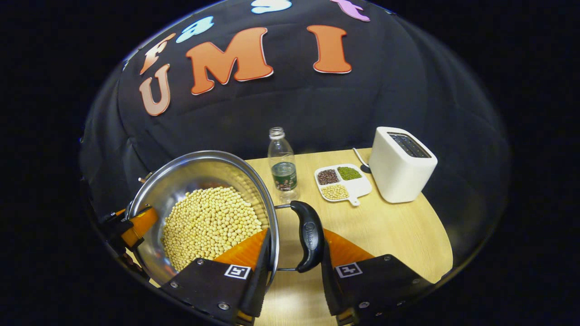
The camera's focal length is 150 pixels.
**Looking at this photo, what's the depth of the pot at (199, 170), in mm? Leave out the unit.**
211

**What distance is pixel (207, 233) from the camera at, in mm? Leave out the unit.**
169

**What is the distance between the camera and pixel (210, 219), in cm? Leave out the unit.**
18.5

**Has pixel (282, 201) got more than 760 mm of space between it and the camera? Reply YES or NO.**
NO

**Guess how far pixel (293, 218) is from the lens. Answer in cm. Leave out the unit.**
36.9

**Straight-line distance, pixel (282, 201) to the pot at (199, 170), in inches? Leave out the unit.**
10.3

